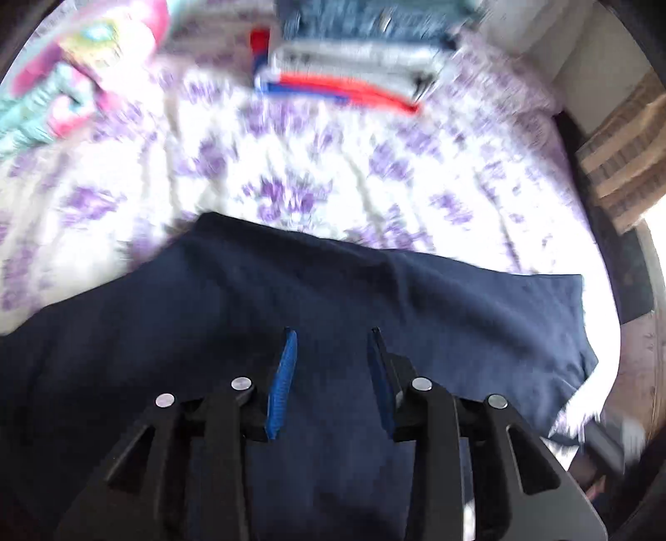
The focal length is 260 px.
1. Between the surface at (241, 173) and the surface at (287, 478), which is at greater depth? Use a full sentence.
Checking the surface at (241, 173) against the surface at (287, 478), the farther from the camera turns out to be the surface at (241, 173).
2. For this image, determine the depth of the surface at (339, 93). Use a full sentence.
From the viewpoint of this photo, the surface at (339, 93) is 229 mm away.
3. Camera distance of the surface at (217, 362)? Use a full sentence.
In camera coordinates, the surface at (217, 362) has a depth of 115 mm.
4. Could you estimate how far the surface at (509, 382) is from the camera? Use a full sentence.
The depth at the surface at (509, 382) is 163 mm.
